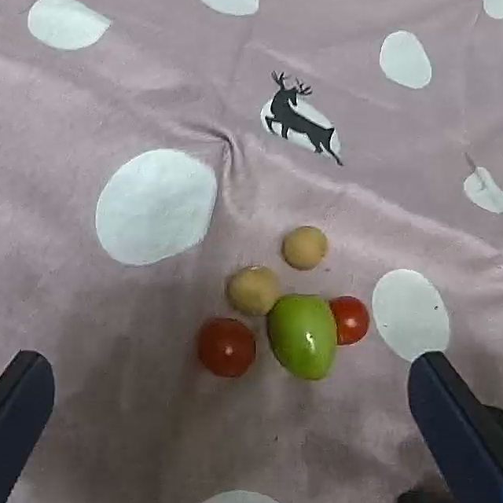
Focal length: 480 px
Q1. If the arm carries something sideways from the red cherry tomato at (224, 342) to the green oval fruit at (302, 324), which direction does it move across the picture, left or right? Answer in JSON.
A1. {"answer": "right"}

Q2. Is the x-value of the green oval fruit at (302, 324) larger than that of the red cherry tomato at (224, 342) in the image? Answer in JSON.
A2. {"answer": "yes"}

